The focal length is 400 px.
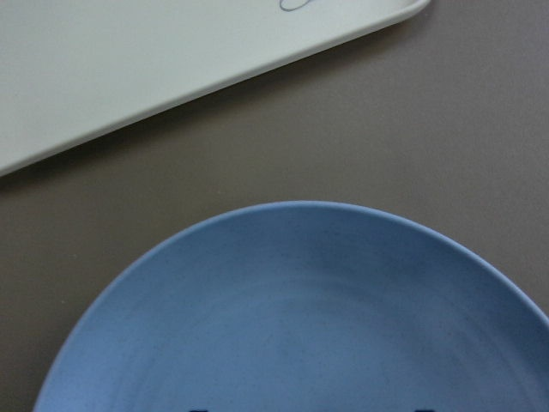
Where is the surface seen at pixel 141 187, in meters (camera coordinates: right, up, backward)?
(-0.071, 0.009, -0.210)

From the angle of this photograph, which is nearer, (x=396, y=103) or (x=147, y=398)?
(x=147, y=398)

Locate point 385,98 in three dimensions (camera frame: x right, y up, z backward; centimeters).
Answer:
(5.7, 5.5, -20.5)

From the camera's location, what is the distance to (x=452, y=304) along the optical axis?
162 mm

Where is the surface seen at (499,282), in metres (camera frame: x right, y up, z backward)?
(0.087, -0.030, -0.153)

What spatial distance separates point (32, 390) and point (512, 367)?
0.700 feet

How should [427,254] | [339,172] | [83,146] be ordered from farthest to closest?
[83,146] > [339,172] > [427,254]

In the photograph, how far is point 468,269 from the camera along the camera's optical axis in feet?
0.52

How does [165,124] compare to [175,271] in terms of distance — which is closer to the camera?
[175,271]

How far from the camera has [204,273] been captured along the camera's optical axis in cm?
17.2

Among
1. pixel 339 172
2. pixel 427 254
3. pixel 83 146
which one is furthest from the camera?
pixel 83 146

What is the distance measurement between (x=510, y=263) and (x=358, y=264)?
0.07m

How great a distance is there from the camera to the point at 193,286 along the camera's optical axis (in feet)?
0.57

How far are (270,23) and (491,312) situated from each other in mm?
182

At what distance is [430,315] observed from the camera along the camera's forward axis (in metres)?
0.17

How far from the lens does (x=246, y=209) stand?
164mm

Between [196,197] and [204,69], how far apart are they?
74 millimetres

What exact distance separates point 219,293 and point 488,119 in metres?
0.15

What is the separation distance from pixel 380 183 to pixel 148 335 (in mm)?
127

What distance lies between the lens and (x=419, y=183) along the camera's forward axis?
19.2 centimetres

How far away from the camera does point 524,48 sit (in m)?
0.20

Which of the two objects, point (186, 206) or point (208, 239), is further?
point (186, 206)

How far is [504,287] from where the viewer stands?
152 mm
